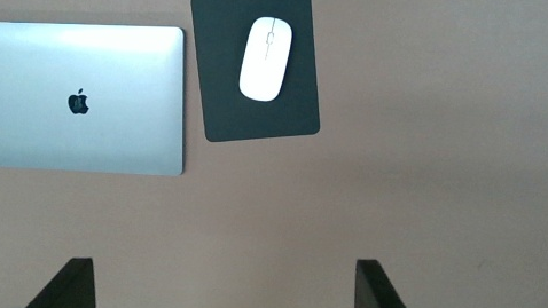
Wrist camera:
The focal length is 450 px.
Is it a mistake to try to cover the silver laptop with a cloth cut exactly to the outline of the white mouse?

yes

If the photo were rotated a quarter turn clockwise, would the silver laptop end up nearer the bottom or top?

top

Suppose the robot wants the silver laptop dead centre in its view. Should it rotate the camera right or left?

left

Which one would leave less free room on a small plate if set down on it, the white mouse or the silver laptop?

the silver laptop

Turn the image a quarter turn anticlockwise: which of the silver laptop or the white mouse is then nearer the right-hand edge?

the silver laptop

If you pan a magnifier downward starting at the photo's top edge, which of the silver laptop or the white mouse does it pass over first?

the white mouse

